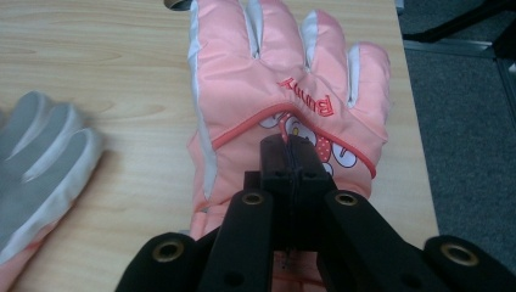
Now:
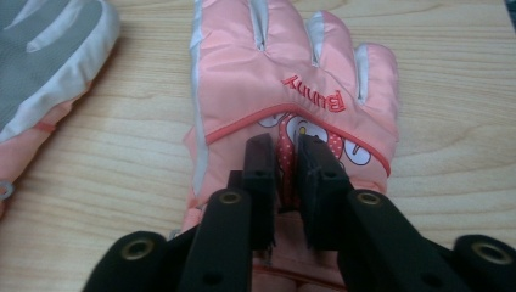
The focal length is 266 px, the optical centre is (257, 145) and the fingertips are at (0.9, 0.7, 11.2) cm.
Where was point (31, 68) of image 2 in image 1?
[25, 198]
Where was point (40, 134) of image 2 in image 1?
[29, 252]
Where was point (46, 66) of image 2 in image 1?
[38, 195]
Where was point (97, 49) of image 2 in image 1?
[81, 173]
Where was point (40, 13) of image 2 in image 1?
[37, 142]
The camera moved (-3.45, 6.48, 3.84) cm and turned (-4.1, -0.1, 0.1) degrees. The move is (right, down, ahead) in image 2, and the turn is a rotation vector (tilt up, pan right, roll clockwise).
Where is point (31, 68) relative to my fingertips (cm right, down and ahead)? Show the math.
Same point in image 1: (25, 198)
Lens distortion: small
Without the rotation = (25, 198) rotated by (4.1, 0.1, -0.1) degrees = (29, 179)
Parallax in y = 179 − 68 = 111 px
Pixels from centre = 179 − 145 = 34 px
Depth = (focal length × move down − pixels from centre × move ahead) / parallax = (266 × 6.48 − 34 × 3.84) / 111 = (1723.68 − 130.56) / 111 = 1593.12 / 111 = 14.4 cm
Right of the camera ≈ -12.4 cm
Down from the camera ≈ -4.2 cm
From the fingertips = (right, down, depth) − fingertips = (-12.4, -4.2, 14.4) − (0.9, 0.7, 11.2) = (-13.3, -4.9, 3.2) cm
Between the fingers? no
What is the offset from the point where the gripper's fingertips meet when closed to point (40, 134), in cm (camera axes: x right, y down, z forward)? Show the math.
Same point in image 1: (29, 252)
Lens distortion: small
Without the rotation = (29, 252) rotated by (4.1, 0.1, -0.1) degrees = (36, 231)
Parallax in y = 231 − 134 = 97 px
Pixels from centre = 231 − 145 = 86 px
Depth = (focal length × move down − pixels from centre × move ahead) / parallax = (266 × 6.48 − 86 × 3.84) / 97 = (1723.68 − 330.24) / 97 = 1393.44 / 97 = 14.4 cm
Right of the camera = (x − centre x) × depth / focal length = (40 − 257) × 14.4 / 266 = -11.7 cm
Down from the camera = (y − centre y) × depth / focal length = (134 − 145) × 14.4 / 266 = -0.6 cm
From the fingertips = (right, down, depth) − fingertips = (-11.7, -0.6, 14.4) − (0.9, 0.7, 11.2) = (-12.6, -1.3, 3.2) cm
Between the fingers? no
